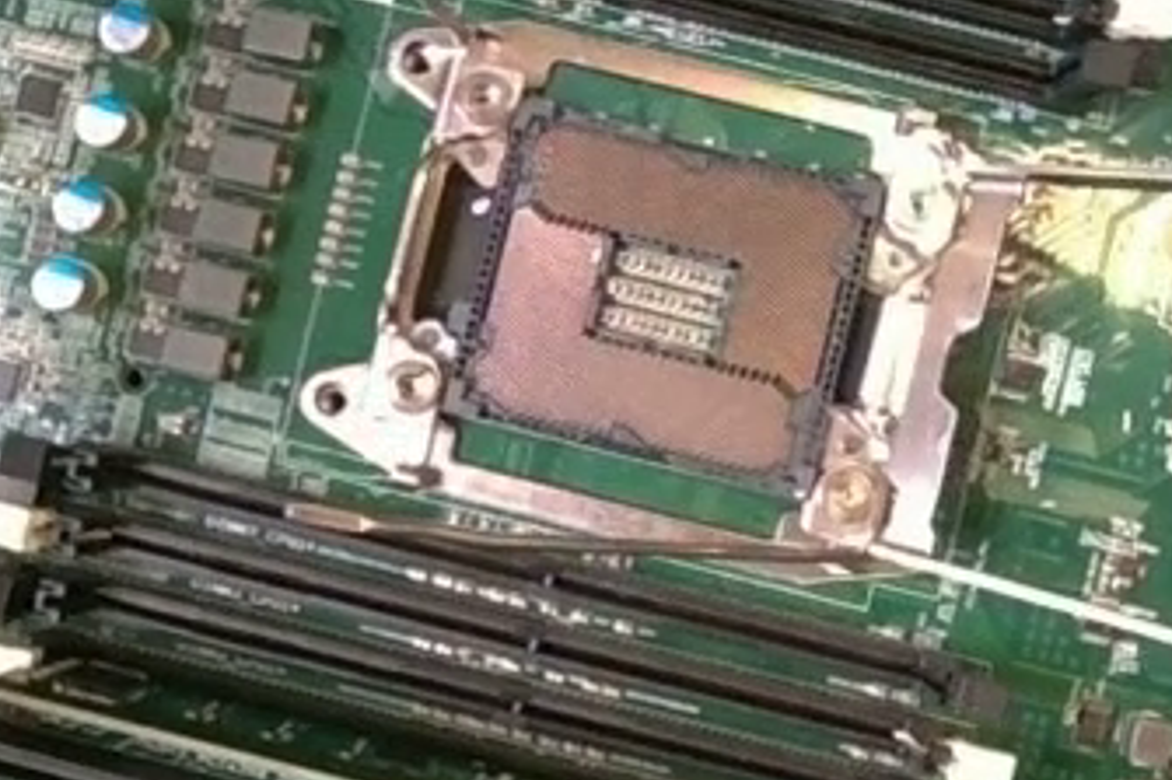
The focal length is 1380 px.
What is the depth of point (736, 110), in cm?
22.1
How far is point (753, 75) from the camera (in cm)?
22.1
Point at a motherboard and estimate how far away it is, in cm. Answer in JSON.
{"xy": [834, 348], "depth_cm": 21.7}
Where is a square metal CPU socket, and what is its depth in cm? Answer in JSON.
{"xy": [669, 288], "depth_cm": 22.0}
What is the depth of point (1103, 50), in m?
0.200
